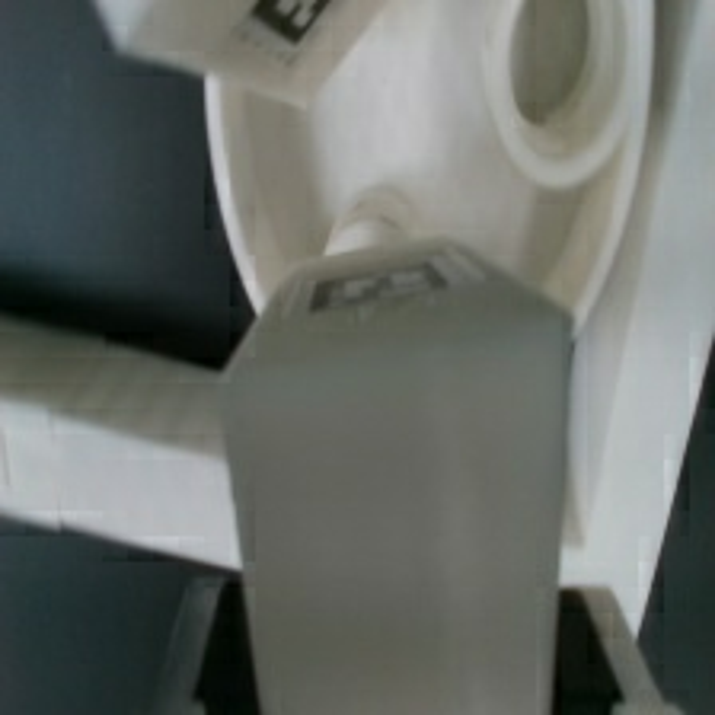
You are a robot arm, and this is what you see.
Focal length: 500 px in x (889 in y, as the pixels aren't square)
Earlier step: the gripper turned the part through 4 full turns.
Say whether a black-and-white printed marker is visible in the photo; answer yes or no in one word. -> Yes
Straight-line distance, the seat at (384, 145) to the open socket at (563, 81)? -> 4.8 centimetres
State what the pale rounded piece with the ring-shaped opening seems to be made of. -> It seems to be made of white plastic.
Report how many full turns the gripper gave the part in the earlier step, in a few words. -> 4 full turns
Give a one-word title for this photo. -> Assembly
